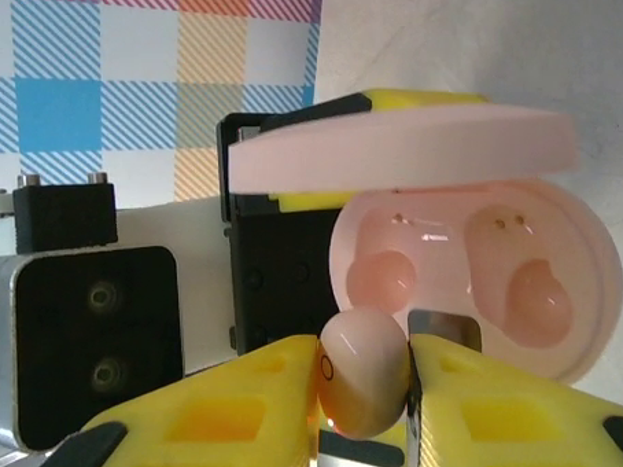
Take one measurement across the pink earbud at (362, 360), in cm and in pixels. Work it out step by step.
Real size ≈ 1.9 cm
Opposite edges: (362, 308), (362, 438)
Size in pixels = 438 − 308 = 130 px
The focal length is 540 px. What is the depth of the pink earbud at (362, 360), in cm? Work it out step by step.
Distance from the camera = focal length × real size / size in pixels = 540 × 1.9 / 130 = 7.9 cm
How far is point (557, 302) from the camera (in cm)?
8.8
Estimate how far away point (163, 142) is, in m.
0.691
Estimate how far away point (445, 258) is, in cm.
9.9
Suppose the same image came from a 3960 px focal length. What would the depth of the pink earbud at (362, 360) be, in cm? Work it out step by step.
Distance from the camera = focal length × real size / size in pixels = 3960 × 1.9 / 130 = 57.9 cm
